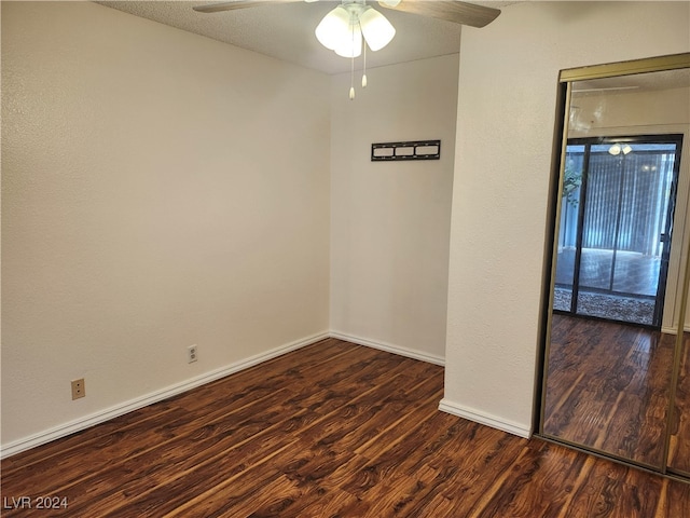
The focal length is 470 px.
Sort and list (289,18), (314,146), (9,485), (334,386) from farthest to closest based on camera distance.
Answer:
(314,146), (334,386), (289,18), (9,485)

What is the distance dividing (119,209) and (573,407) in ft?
9.71

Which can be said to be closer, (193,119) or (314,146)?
(193,119)

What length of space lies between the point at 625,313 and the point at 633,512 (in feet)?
3.26

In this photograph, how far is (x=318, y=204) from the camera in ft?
14.0

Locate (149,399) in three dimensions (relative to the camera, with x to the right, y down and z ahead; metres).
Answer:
(-1.31, 0.94, 3.11)

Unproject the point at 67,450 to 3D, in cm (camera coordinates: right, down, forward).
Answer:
(-152, 105, 256)

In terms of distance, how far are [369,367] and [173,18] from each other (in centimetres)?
283

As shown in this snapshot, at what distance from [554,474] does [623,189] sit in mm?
1538

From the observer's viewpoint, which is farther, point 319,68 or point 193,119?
point 319,68

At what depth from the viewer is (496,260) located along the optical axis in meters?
2.78

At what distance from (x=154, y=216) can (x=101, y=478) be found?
1541 millimetres

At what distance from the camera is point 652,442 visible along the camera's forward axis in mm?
2475

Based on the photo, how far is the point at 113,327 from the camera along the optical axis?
2.88 metres

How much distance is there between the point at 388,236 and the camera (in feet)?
13.4

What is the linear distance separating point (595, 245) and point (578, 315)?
413mm

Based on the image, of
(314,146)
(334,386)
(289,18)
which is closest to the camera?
(289,18)

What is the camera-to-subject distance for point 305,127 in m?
4.05

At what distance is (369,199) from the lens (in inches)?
163

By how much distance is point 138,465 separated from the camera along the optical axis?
2.45 metres

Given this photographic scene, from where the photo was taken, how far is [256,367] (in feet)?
12.4

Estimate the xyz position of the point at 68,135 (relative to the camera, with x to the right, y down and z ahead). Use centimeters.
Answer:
(-153, -68, 258)

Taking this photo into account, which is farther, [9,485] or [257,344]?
[257,344]
